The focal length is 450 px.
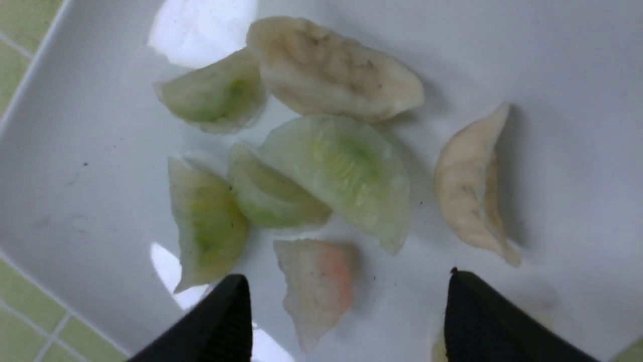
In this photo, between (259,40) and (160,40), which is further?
(160,40)

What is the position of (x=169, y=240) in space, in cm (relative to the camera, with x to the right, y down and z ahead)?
(-6.8, 2.2, 19.3)

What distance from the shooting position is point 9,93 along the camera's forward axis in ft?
0.63

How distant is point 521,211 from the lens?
0.17m

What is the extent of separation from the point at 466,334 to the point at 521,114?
0.09m

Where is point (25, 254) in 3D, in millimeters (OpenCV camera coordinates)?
(-129, 28, 194)

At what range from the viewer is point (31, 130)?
0.593ft

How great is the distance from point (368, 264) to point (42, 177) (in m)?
0.14

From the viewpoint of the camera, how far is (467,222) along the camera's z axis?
160 mm

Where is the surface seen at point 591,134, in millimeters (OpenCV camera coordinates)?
(90, -19, 158)

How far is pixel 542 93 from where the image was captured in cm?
15.7

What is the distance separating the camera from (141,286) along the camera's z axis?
0.20 metres

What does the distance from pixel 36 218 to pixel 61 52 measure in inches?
2.84

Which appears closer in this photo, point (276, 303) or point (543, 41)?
point (543, 41)

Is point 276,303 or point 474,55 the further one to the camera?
point 276,303

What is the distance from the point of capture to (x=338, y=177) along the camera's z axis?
0.512 ft

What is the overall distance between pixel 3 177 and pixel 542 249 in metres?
0.21

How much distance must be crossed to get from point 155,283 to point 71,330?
0.06 meters

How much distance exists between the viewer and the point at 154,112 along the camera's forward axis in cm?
18.0

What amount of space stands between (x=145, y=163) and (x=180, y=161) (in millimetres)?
15

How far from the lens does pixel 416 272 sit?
182mm
